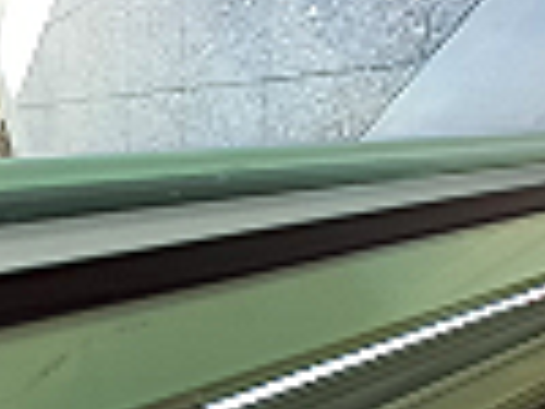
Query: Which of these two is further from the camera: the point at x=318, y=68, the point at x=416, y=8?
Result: the point at x=318, y=68
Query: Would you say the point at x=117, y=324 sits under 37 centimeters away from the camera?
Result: yep
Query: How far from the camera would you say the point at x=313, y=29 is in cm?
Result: 129 centimeters
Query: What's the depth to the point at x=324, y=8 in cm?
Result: 126 centimeters
